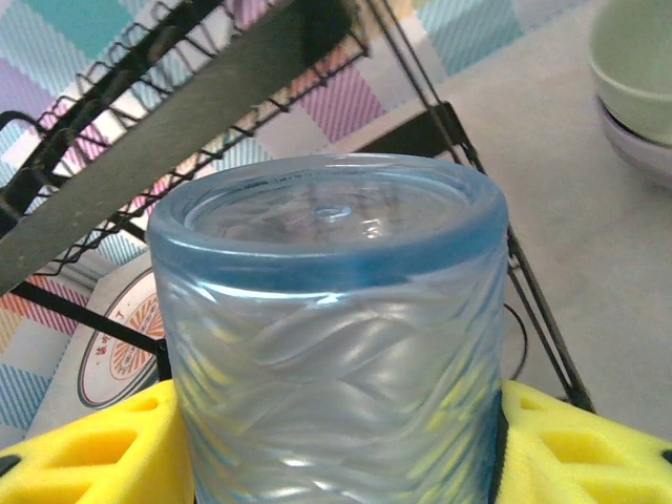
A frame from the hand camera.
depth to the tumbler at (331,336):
61mm.
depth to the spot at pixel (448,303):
63mm.
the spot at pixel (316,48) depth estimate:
111mm.
